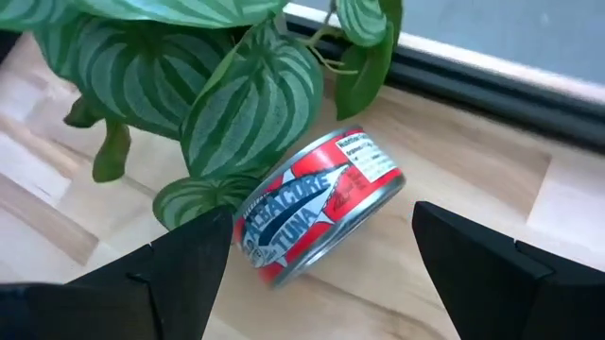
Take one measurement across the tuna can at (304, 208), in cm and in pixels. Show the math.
True size ≈ 7.2 cm
Edges: (247, 257), (378, 146)
Size in pixels = √((378 - 247)² + (257 - 146)²) = 172 px
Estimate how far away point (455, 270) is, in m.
0.084
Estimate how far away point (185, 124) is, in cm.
11.9
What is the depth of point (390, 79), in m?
0.202
